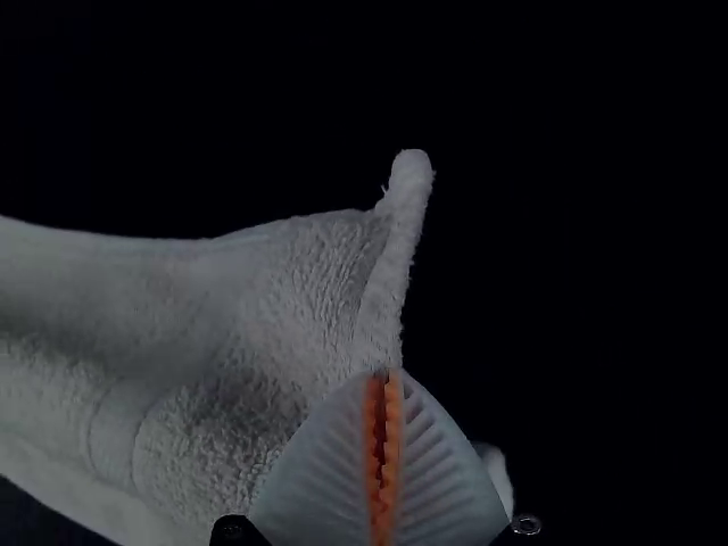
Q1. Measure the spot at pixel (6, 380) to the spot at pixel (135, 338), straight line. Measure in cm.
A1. 4.8 cm.

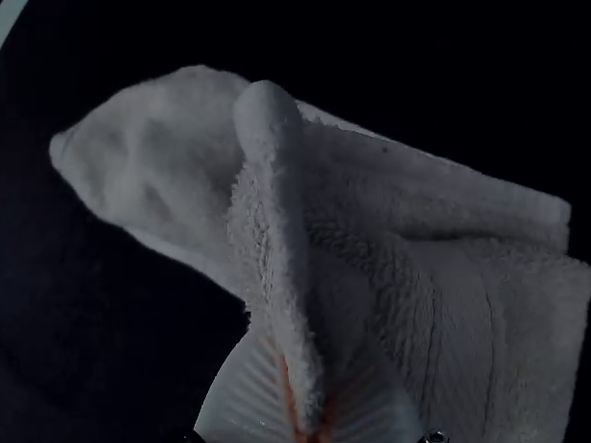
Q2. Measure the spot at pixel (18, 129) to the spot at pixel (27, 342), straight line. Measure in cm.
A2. 21.4 cm.

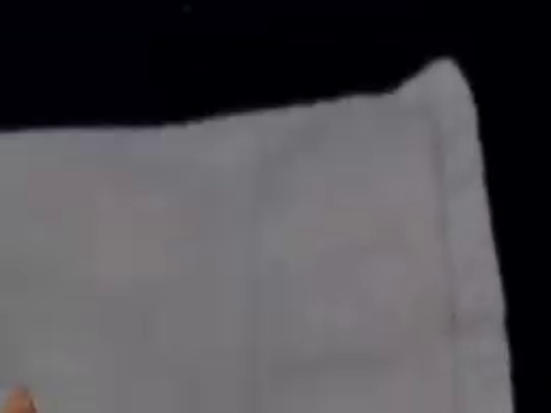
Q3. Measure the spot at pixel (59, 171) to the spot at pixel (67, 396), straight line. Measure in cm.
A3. 8.6 cm.

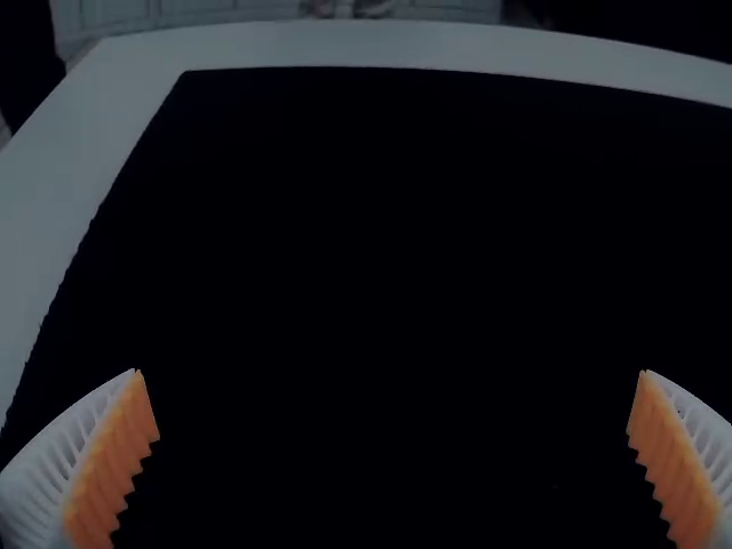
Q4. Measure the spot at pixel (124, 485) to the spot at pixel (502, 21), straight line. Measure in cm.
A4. 345.3 cm.

